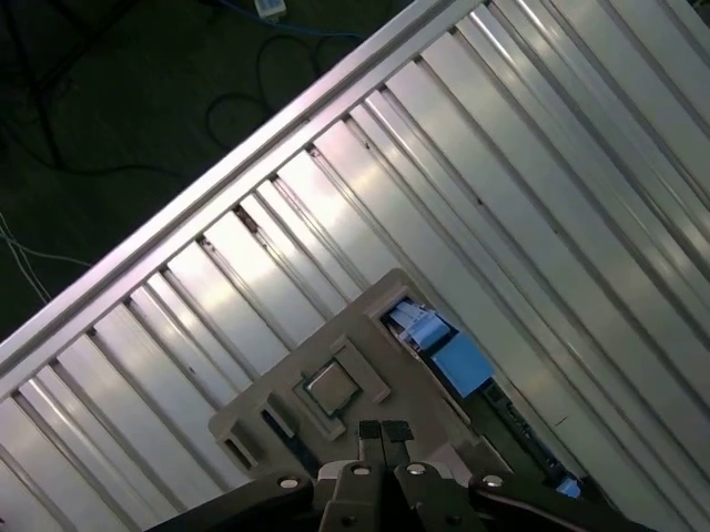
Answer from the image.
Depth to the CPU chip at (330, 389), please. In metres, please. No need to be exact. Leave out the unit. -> 0.35
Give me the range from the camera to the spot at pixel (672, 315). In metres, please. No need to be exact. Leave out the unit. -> 0.38
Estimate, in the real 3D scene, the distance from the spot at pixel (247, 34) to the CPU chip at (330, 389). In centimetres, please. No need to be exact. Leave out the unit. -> 115
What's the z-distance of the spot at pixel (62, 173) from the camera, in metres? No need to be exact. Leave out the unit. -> 1.18
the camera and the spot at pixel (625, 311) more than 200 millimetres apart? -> yes
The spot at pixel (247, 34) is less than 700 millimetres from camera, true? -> no
